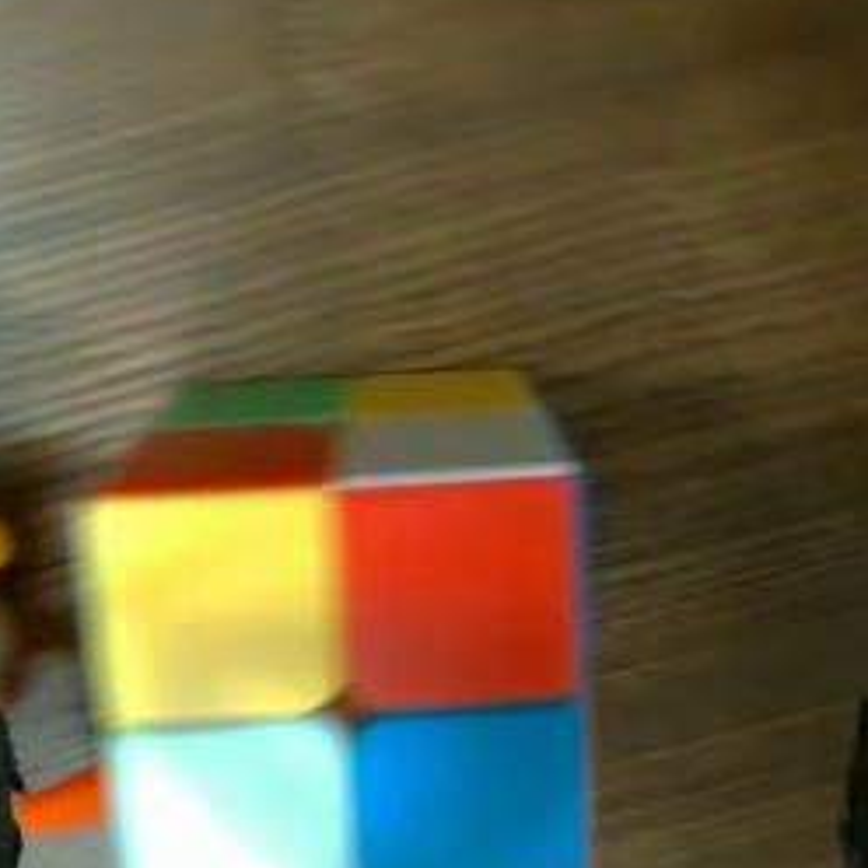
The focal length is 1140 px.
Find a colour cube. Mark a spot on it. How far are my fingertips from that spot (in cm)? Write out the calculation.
Where the fingertips would meet: at (424, 762), depth ≈ 9.5 cm
Colour cube: at (330, 533), depth ≈ 11.4 cm
Ahead = object depth - fingertip depth = 11.4 - 9.5 = 1.9 cm
Right of the fingertips ≈ -1.0 cm
Down from the fingertips ≈ -1.6 cm
Total distance = sqrt(ahead^2 + right^2 + down^2) = sqrt(1.9^2 + (-1.0)^2 + (-1.6)^2) = 2.7 cm
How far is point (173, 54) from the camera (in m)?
0.154
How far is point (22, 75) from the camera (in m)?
0.153
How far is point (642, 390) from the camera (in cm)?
16.5
